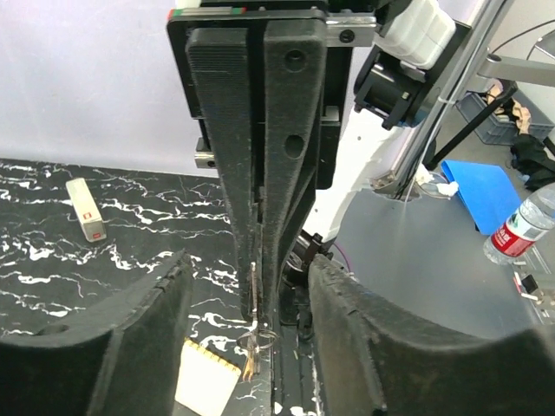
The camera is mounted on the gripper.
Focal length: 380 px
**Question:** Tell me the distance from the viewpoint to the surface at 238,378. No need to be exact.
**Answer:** About 55 cm

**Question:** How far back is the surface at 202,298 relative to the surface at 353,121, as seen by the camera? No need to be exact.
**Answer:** About 13 cm

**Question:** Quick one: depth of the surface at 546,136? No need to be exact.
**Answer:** About 262 cm

